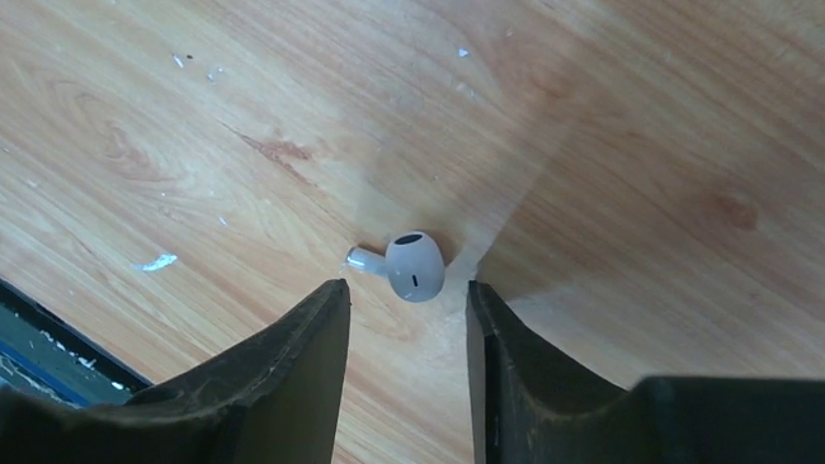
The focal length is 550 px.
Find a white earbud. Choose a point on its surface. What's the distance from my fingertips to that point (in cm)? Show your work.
Where the fingertips would meet: pixel (401, 293), depth ≈ 14.9 cm
White earbud: pixel (411, 261), depth ≈ 14.2 cm
Ahead = object depth − fingertip depth = 14.2 − 14.9 = -0.7 cm
Right of the fingertips ≈ 0.3 cm
Down from the fingertips ≈ -0.9 cm
Total distance = √(ahead² + right² + down²) = √((-0.7)² + 0.3² + (-0.9)²) = 1.2 cm
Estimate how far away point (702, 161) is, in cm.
10.5
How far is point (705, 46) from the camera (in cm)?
9.3
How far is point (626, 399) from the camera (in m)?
0.03
